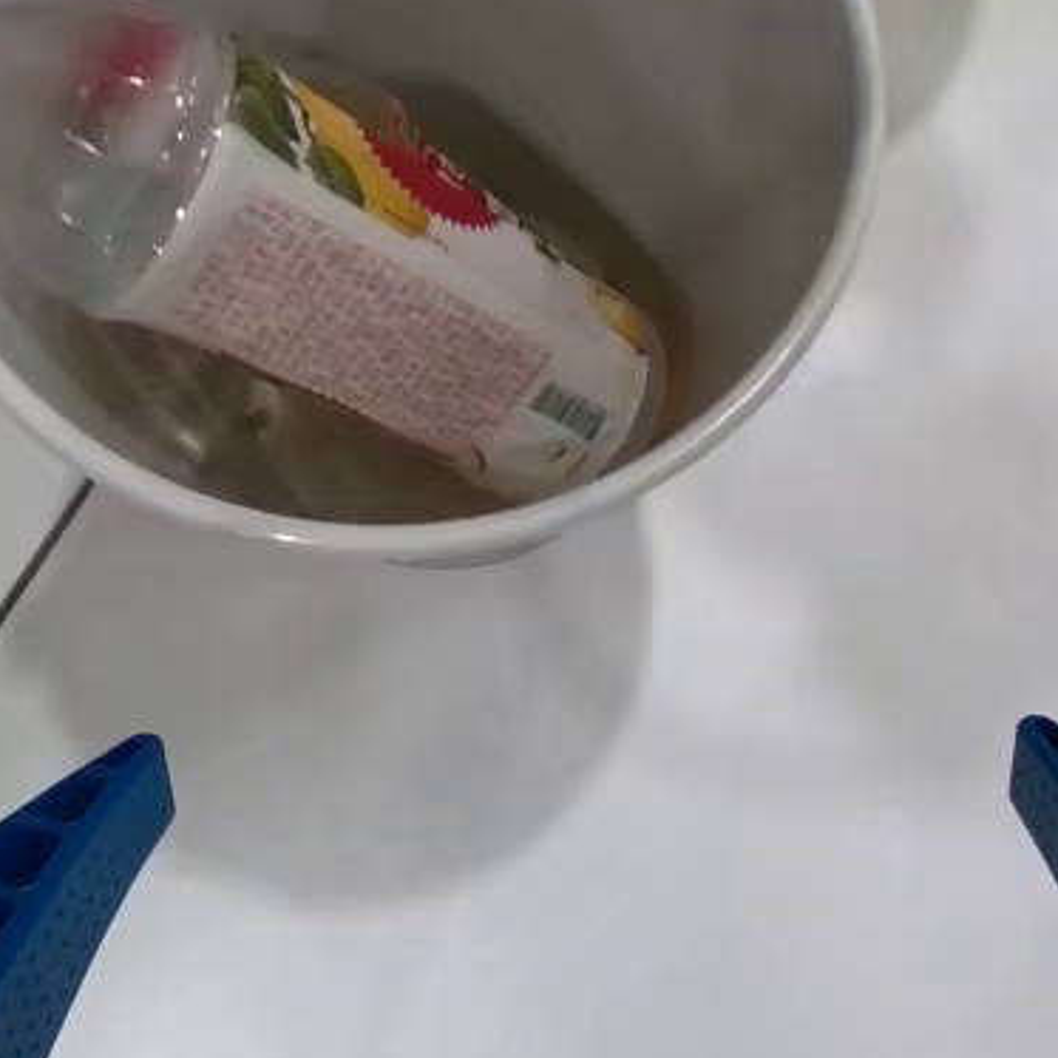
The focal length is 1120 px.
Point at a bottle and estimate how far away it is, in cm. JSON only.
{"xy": [126, 160], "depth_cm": 22.2}
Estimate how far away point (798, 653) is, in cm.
43.6
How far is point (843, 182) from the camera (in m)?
0.235
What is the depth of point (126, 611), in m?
0.421
